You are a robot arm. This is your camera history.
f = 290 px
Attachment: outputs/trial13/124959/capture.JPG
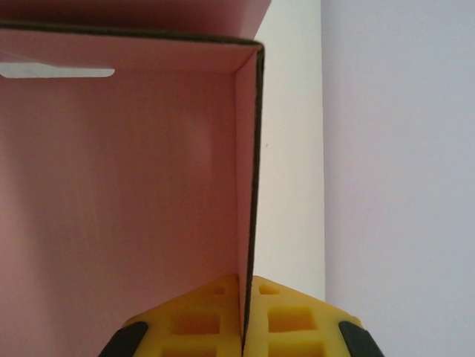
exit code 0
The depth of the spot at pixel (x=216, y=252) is 0.104 meters.
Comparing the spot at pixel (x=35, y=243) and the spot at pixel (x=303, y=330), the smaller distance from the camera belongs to the spot at pixel (x=303, y=330).
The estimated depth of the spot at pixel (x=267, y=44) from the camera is 0.280 meters.
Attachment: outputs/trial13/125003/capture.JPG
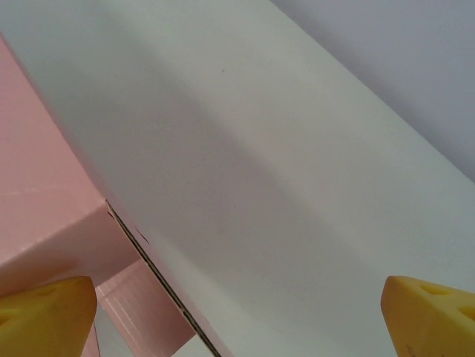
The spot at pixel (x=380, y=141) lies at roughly 0.417 meters from the camera.
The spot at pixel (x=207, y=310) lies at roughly 0.261 meters from the camera.
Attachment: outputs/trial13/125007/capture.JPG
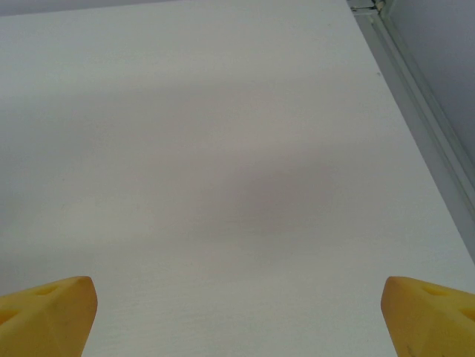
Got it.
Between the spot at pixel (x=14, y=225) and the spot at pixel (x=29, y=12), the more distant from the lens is the spot at pixel (x=29, y=12).
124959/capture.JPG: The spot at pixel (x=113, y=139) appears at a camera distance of 0.087 meters.
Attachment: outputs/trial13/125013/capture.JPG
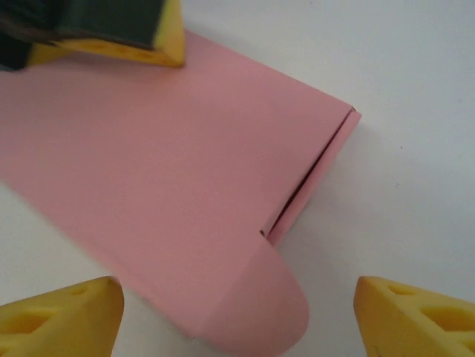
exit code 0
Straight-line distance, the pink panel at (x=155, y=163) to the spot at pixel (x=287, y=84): 0.085 meters.
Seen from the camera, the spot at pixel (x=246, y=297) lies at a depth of 0.111 meters.
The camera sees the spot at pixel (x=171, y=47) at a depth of 0.149 meters.
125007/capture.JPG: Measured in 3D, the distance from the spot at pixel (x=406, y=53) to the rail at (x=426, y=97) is 0.087 meters.
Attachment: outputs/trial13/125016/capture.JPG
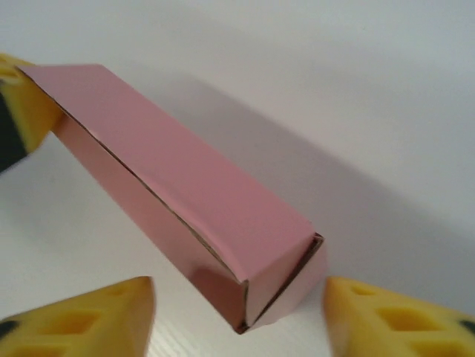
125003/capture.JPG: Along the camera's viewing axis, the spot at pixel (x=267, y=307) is 0.279 meters out.
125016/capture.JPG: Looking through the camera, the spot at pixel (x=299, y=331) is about 0.176 meters away.
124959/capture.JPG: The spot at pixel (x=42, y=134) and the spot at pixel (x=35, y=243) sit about 0.037 meters from each other.
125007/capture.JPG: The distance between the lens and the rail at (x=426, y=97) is 0.372 meters.
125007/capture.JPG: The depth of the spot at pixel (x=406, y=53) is 0.415 meters.
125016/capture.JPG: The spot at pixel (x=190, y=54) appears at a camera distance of 0.290 meters.
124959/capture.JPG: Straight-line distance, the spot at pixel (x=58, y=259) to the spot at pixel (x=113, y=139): 0.047 meters.
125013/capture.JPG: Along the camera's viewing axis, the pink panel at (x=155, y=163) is 0.139 meters out.
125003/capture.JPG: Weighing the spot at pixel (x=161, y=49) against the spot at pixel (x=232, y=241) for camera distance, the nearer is the spot at pixel (x=232, y=241).
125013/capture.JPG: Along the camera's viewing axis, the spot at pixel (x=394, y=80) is 0.227 meters out.
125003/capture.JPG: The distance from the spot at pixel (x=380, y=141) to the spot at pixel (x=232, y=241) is 0.274 meters.
